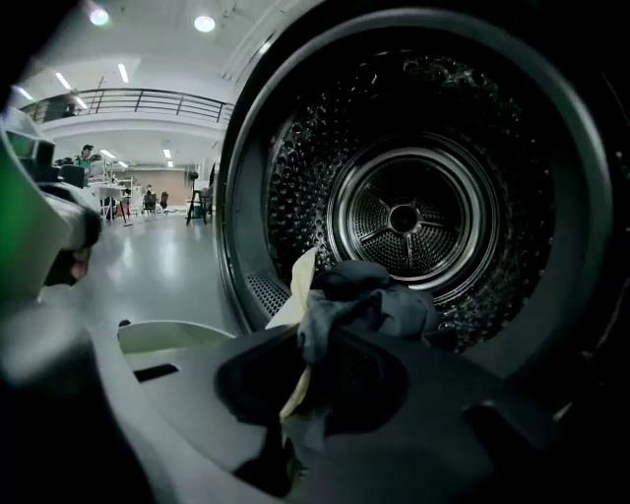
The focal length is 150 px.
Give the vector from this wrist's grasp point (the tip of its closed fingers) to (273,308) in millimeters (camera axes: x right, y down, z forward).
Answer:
(-56, 38, 109)

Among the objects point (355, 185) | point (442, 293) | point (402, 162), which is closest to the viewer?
point (442, 293)

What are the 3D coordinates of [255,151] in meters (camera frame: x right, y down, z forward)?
(-0.097, -0.163, 0.210)

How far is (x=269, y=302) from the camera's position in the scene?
224mm

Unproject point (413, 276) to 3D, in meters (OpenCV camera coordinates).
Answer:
(0.345, 0.092, 0.452)

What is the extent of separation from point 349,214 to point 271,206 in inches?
12.81

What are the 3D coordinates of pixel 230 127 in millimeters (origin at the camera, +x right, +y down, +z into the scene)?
(-138, -203, 185)

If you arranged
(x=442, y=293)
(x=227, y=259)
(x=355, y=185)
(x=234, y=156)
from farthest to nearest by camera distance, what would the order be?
(x=355, y=185) > (x=442, y=293) > (x=227, y=259) > (x=234, y=156)

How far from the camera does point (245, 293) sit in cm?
24.1

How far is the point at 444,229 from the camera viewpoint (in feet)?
1.23

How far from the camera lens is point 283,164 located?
0.38 metres

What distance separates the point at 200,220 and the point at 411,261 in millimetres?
3578

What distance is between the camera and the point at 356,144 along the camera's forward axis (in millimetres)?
443

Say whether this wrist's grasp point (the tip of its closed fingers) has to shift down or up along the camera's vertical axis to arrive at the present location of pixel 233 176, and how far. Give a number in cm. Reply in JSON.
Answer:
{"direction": "up", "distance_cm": 17.5}

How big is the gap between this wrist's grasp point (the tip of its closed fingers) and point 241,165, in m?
0.25

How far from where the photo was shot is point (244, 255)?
0.25 m

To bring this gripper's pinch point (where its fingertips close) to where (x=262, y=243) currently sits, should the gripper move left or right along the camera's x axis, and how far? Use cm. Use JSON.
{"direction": "left", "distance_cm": 10.0}

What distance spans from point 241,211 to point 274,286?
0.15 meters

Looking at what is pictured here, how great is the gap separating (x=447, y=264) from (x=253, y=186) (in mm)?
572

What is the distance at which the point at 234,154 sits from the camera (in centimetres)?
19.8

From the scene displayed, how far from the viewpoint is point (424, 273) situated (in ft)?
1.40

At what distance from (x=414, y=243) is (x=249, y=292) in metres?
0.50

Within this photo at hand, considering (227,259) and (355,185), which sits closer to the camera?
(227,259)

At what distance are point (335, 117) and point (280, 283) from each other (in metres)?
0.45

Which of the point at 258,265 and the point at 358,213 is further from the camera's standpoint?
the point at 358,213

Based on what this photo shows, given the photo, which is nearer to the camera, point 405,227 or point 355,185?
point 405,227

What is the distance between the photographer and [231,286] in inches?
10.01
